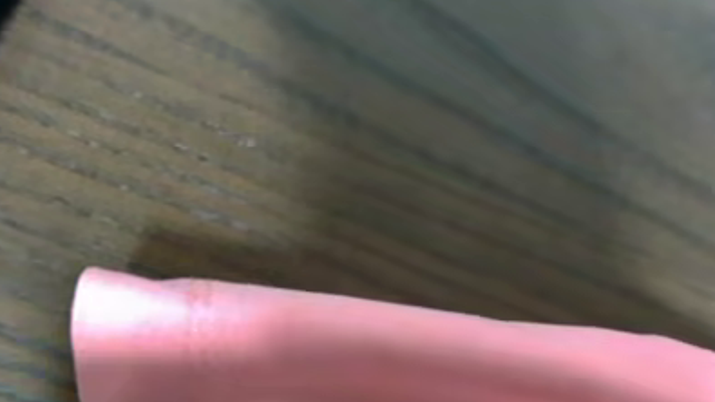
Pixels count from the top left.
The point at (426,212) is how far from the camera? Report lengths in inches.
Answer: The depth is 5.0 inches.
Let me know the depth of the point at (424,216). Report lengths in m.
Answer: 0.126 metres from the camera.
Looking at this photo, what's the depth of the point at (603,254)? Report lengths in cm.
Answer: 13.2 centimetres from the camera.
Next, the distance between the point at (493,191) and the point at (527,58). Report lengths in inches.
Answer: Just about 1.4 inches.
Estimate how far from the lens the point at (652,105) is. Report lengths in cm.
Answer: It's roughly 14.6 centimetres from the lens.
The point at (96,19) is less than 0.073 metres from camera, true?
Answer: Nope.
